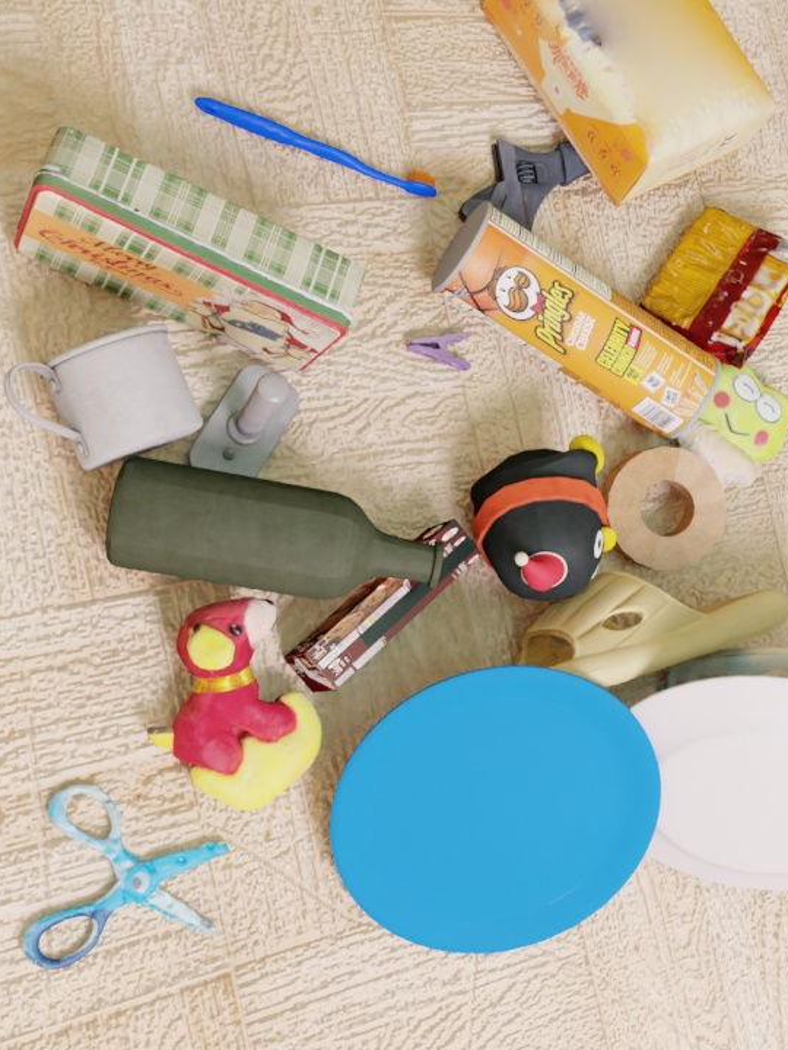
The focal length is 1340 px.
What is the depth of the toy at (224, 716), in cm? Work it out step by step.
Edge pixels: (240, 597), (240, 810)
Real span ≈ 13.7 cm
Span in pixels = 810 - 597 = 213 px
Depth = focal length * real span / span in pixels = 1340 * 13.7 / 213 = 86.2 cm
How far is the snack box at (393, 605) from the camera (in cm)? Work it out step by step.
Edge pixels: (301, 679), (467, 530)
Real span ≈ 15.3 cm
Span in pixels = sqrt((467 - 301)^2 + (679 - 530)^2) = 223 px
Depth = focal length * real span / span in pixels = 1340 * 15.3 / 223 = 91.9 cm
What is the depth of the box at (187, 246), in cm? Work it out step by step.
Edge pixels: (32, 182), (351, 324)
Real span ≈ 22.2 cm
Span in pixels = sqrt((351 - 32)^2 + (324 - 182)^2) = 349 px
Depth = focal length * real span / span in pixels = 1340 * 22.2 / 349 = 85.2 cm
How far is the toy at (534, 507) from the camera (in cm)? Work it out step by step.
Edge pixels: (542, 449), (542, 601)
Real span ≈ 10.7 cm
Span in pixels = 601 - 449 = 152 px
Depth = focal length * real span / span in pixels = 1340 * 10.7 / 152 = 94.3 cm
